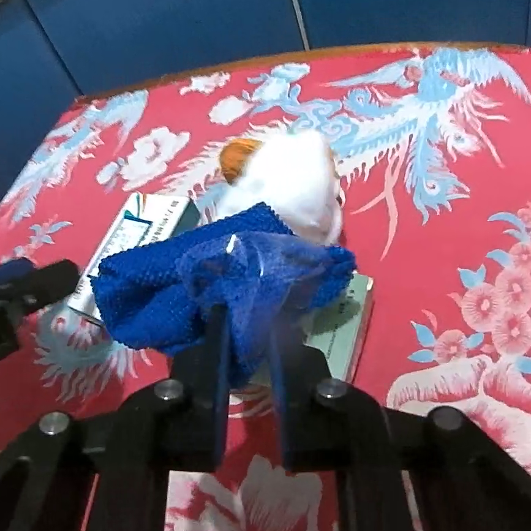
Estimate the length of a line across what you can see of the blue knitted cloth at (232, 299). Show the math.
True size ≈ 5.2 cm
Endpoints: (206, 225), (256, 369)
Size in the image = √((256 − 206)² + (369 − 225)²) = 152 px
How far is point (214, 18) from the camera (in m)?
0.50
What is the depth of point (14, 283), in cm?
14.0
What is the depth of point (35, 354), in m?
0.21
